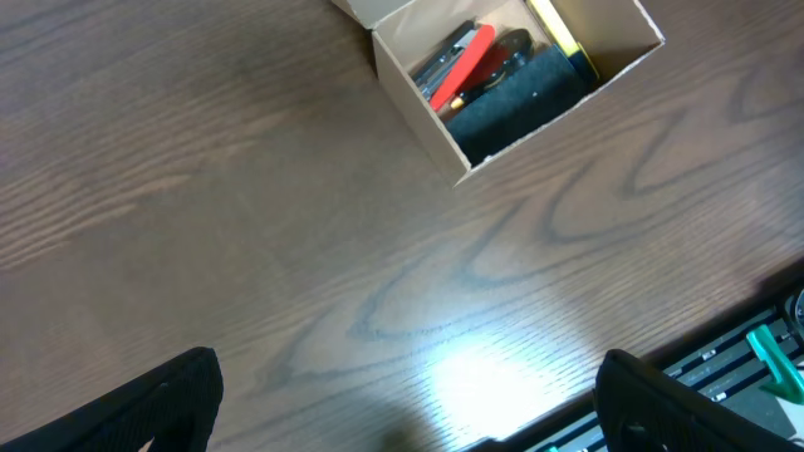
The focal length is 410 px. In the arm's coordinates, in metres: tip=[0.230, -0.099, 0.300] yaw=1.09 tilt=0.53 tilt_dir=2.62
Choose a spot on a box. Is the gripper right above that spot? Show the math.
Box: at (411, 24)
Going straight down, the gripper lands at: (395, 284)
Error right in the image ≈ 0.010 m
Error up in the image ≈ 0.224 m
Image right, in the arm's axes = (cos(yaw), sin(yaw)) = (cos(1.09), sin(1.09)) = (0.462, 0.887)
Image up, in the arm's axes = (-sin(yaw), cos(yaw)) = (-0.887, 0.462)
Move = error right * image right + error up * image up = 0.010 * (0.462, 0.887) + 0.224 * (-0.887, 0.462) = (-0.194, 0.112) m
Goal = tip + move = (0.230, -0.099) + (-0.194, 0.112) = (0.036, 0.013) m
Distance to move = sqrt((-0.194)^2 + 0.112^2) = 0.224 m
Lined up (within 0.02 m)? 0.224 >= 0.02, so no
